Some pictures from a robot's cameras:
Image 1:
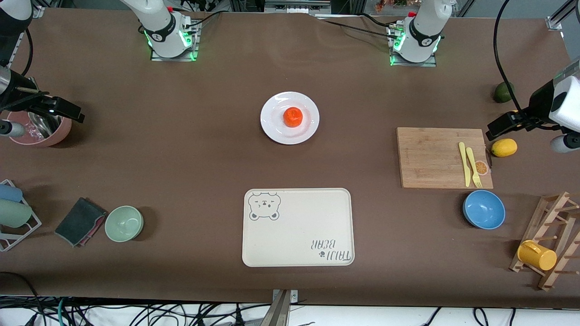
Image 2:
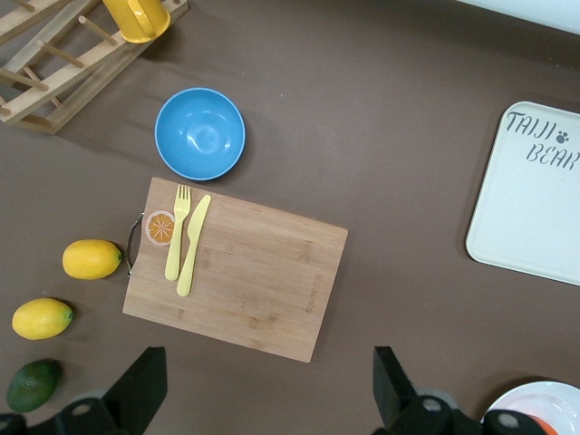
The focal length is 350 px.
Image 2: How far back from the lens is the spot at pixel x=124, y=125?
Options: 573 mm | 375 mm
573 mm
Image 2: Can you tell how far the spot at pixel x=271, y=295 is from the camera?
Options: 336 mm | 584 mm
584 mm
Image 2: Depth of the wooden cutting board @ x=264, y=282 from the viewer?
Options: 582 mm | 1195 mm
582 mm
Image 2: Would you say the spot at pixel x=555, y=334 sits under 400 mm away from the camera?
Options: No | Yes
No
